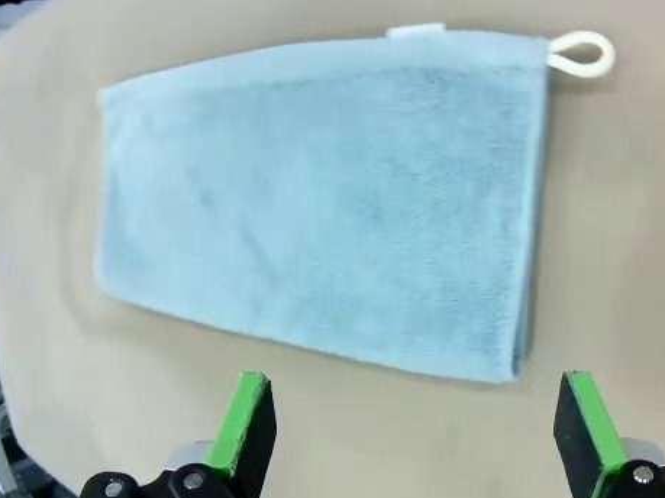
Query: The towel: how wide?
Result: ~18.4cm.
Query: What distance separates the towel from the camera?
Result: ~29.7cm.
